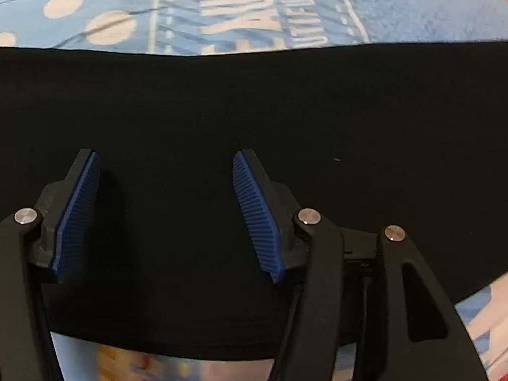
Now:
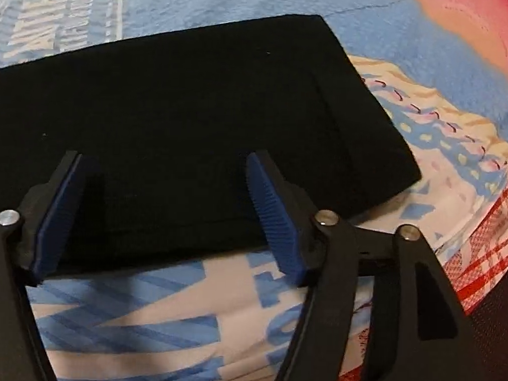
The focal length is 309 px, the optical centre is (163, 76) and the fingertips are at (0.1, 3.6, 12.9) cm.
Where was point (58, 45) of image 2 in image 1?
[288, 27]
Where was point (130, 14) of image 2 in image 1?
[358, 1]
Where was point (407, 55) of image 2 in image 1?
out of view
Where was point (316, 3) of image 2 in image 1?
[504, 26]
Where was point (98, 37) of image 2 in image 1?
[335, 25]
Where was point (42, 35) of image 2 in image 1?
[254, 9]
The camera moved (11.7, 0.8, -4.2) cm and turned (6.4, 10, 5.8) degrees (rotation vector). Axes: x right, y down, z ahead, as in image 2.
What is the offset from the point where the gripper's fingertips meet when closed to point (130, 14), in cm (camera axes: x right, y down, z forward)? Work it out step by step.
Match in image 1: (358, 1)
Lens distortion: too large to triangulate
Depth by eye ≈ 23.6 cm
Right of the camera = (x - centre x) · depth / focal length = (130 - 163) · 23.6 / 309 = -2.5 cm
Down from the camera = (y - centre y) · depth / focal length = (14 - 76) · 23.6 / 309 = -4.7 cm
Offset = (right, down, depth) - fingertips = (-2.5, -4.7, 23.6) - (0.1, 3.6, 12.9) = (-2.6, -8.3, 10.7) cm
Would the fingertips close on that exact spot? no
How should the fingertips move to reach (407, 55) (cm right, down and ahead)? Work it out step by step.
Match in image 1: out of view, so can't triangulate
Depth by eye ≈ 15.0 cm
Right of the camera ≈ 15.4 cm
Down from the camera ≈ -1.3 cm
Offset = (right, down, depth) - fingertips = (15.4, -1.3, 15.0) - (0.1, 3.6, 12.9) = (15.3, -4.9, 2.1) cm
Would the fingertips close on that exact spot? no
